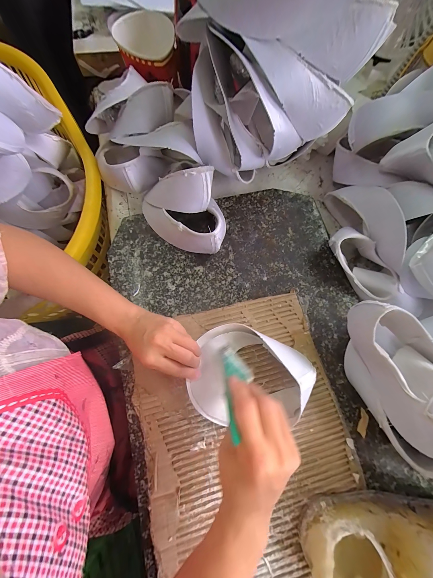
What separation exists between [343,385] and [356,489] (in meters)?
0.12

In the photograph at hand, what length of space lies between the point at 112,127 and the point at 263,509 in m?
0.60

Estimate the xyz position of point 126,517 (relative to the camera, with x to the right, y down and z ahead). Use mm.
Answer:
(-137, 347, 325)

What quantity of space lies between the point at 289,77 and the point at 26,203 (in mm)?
506

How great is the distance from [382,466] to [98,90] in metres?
0.88

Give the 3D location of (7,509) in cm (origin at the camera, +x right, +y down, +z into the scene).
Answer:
(-14.1, 14.8, 14.3)

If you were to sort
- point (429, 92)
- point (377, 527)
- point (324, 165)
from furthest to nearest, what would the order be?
point (324, 165)
point (429, 92)
point (377, 527)

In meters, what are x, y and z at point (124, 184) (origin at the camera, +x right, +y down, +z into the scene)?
(-0.162, -0.184, 0.377)

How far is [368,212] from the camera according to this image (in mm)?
335

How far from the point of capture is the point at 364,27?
22.9cm

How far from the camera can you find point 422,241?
33.0 cm

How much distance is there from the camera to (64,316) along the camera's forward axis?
0.53m

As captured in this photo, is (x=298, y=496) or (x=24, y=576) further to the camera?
(x=298, y=496)

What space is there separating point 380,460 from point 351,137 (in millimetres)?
490

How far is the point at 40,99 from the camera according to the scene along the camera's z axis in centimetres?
31.4

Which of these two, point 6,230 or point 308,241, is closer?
point 6,230

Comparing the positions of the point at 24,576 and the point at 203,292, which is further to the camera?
the point at 203,292

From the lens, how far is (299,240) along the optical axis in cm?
37.5

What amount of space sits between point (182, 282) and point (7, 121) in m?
0.34

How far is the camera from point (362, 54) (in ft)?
0.81

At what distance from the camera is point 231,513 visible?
17.4 centimetres

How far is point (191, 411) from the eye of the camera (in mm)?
293

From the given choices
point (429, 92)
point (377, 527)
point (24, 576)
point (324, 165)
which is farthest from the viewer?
point (324, 165)
